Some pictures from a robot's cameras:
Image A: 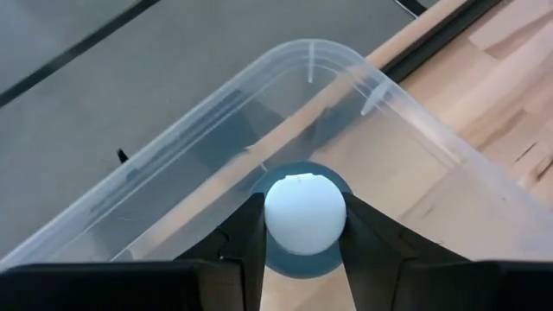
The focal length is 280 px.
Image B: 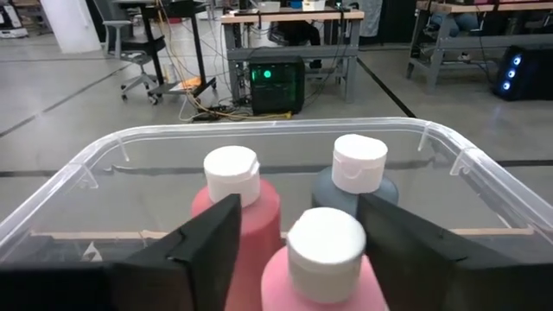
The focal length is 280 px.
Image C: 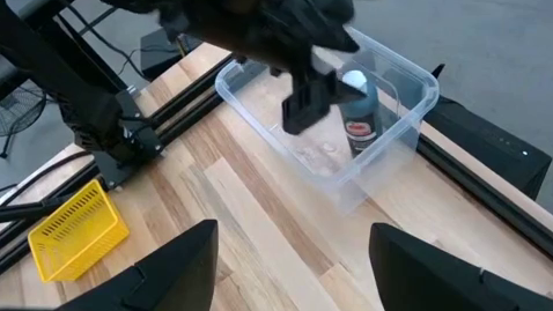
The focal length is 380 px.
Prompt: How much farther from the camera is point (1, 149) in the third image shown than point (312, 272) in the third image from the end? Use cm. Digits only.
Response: 215.1

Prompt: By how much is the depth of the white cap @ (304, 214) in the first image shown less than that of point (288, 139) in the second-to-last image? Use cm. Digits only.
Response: 12.1

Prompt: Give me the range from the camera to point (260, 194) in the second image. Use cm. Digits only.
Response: 15.2

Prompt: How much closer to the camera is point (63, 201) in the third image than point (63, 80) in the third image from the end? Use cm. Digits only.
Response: 78.0

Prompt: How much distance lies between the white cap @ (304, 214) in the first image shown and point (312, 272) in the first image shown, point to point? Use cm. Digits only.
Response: 3.4

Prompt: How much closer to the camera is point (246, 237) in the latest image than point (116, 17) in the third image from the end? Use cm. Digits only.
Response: 97.2

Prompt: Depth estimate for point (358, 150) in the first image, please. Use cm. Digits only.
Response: 27.2

